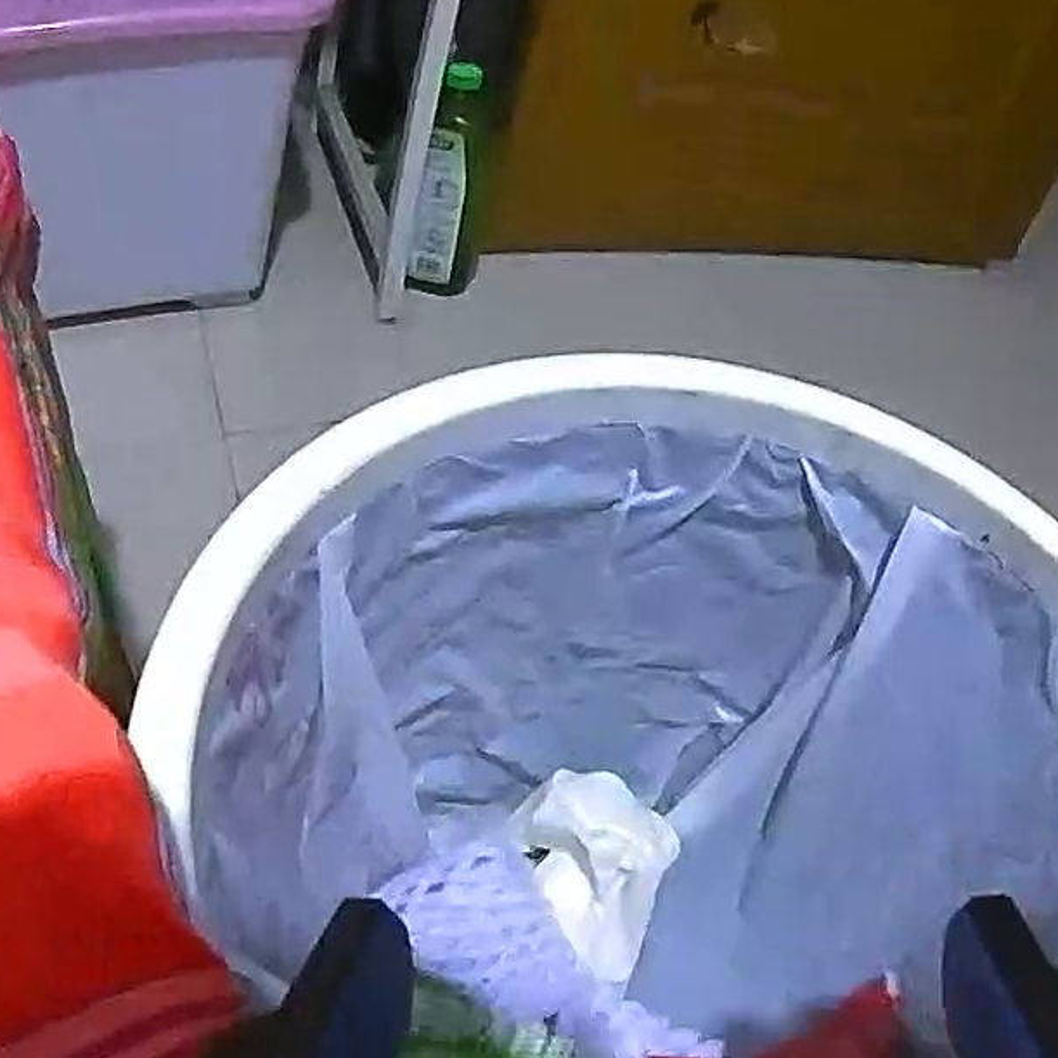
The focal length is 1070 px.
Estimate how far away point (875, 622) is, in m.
0.300
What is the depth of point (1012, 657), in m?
0.284
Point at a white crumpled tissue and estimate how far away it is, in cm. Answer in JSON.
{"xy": [603, 842], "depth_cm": 33.4}
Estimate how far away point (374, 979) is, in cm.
10.6
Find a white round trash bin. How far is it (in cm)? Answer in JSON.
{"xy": [283, 539], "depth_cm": 20.1}
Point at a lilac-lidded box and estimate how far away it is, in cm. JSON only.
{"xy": [144, 123], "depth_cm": 71.2}
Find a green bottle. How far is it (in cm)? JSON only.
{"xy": [451, 184], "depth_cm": 91.9}
